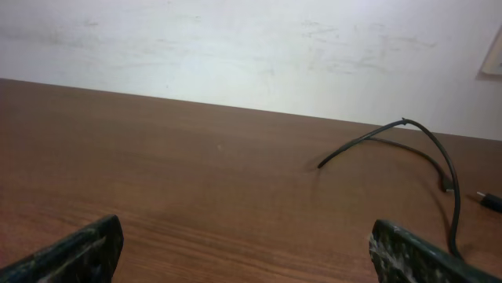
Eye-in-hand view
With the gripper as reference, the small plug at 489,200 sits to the right.
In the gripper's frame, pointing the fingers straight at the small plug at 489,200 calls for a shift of 35cm to the right and 16cm down.
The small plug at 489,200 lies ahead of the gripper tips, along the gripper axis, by 23cm.
